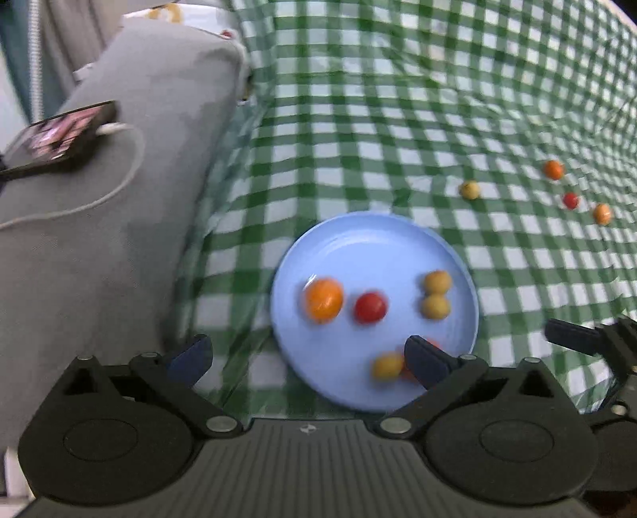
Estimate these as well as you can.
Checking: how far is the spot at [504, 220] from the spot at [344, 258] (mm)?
242 millimeters
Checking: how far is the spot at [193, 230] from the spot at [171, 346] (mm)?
119 millimeters
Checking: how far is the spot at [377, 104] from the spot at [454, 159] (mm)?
167 millimeters
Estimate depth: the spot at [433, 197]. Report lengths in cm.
35 centimeters
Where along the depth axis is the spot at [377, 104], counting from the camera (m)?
0.45 meters
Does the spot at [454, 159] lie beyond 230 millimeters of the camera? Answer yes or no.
yes
